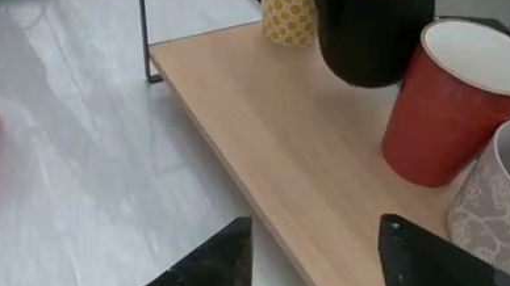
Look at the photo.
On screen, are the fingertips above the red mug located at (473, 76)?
No.
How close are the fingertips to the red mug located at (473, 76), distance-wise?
234 millimeters in a straight line.
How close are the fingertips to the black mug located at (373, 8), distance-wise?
271 millimeters in a straight line.
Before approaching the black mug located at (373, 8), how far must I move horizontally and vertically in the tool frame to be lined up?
Move the gripper 67 millimeters right and 50 millimeters up.
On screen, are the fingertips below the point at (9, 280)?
No.
